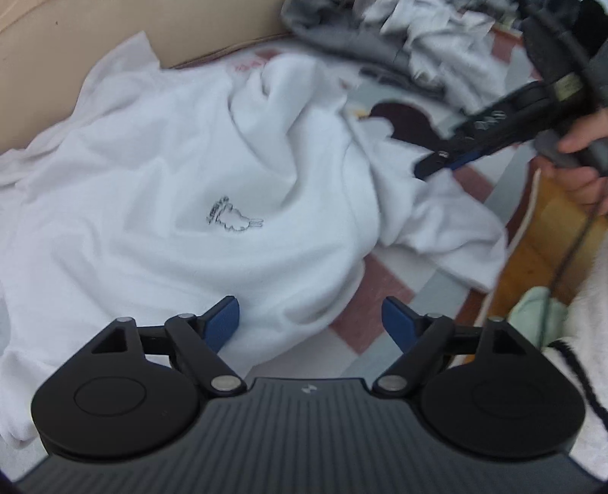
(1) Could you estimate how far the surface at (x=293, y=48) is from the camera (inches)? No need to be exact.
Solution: Around 20 inches.
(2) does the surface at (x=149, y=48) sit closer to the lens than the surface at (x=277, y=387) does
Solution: nope
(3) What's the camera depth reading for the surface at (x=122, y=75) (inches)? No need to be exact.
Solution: About 13 inches.
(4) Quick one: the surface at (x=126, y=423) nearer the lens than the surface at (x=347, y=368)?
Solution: yep
